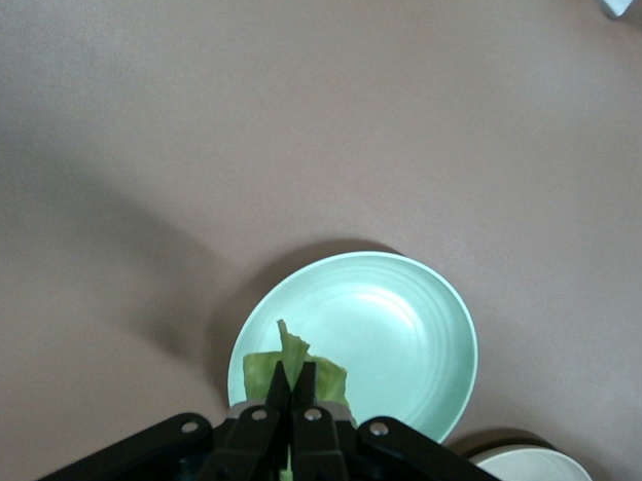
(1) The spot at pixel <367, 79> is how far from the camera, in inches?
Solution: 11 inches.
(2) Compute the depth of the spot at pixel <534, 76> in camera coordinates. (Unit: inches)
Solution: 12 inches.
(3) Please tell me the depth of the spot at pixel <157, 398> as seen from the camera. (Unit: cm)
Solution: 30 centimeters.
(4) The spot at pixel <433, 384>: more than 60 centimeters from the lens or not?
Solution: No.
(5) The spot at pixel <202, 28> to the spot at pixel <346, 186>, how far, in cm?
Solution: 14 centimeters.
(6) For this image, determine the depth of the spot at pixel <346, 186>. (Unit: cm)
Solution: 30 centimeters.
